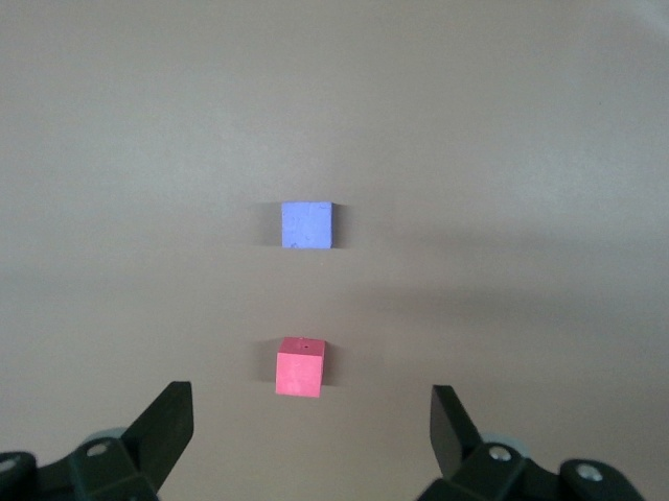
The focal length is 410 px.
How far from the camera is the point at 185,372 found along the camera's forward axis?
23.91 inches

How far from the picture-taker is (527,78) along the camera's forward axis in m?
0.54

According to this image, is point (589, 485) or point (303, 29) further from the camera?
point (303, 29)

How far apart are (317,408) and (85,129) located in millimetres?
520

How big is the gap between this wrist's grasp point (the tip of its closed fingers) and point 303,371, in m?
0.39

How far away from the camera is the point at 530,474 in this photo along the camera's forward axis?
0.335 feet

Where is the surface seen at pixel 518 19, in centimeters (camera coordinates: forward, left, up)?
(52.5, -23.7, 30.9)

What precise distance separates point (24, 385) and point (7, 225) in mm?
246

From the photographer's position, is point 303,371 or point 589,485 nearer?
point 589,485

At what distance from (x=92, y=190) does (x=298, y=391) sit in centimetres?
40.5

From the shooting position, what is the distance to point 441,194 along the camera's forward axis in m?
0.56

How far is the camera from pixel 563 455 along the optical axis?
0.61m

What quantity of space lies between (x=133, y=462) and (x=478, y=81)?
22.49 inches

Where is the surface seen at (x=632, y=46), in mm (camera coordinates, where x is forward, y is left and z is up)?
(527, -387, 274)

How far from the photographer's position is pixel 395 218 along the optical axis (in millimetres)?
566

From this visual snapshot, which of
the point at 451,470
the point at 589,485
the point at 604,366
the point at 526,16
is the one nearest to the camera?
the point at 589,485

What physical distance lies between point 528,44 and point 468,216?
0.24 m

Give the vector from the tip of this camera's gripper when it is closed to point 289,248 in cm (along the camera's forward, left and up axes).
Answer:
(41.2, 5.9, 7.1)

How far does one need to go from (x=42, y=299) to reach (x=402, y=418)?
0.57 m

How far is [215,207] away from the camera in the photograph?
57.0 cm

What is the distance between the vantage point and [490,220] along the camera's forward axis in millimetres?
563

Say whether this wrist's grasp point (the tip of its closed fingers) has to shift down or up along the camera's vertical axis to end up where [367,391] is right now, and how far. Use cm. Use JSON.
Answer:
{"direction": "down", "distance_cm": 14.3}

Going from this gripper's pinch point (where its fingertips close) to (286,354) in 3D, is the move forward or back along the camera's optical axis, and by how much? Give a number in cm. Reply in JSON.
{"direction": "forward", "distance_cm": 37.3}

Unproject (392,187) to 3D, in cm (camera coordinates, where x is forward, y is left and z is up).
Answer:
(56.0, -7.5, 9.4)

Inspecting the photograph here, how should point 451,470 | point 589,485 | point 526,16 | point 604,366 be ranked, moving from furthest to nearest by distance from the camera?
point 604,366 → point 526,16 → point 451,470 → point 589,485

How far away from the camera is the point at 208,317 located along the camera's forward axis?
59.4 centimetres

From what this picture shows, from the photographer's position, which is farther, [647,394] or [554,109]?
[647,394]
